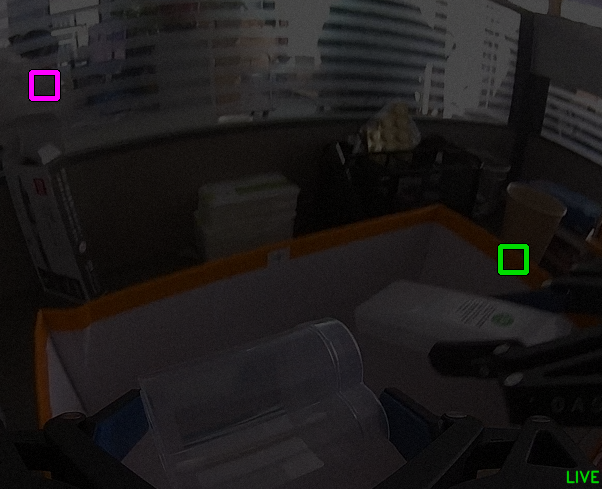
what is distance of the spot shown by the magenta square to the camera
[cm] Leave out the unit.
27.8

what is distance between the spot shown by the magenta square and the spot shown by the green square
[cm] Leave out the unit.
41.4

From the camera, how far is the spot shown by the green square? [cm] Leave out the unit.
24.0

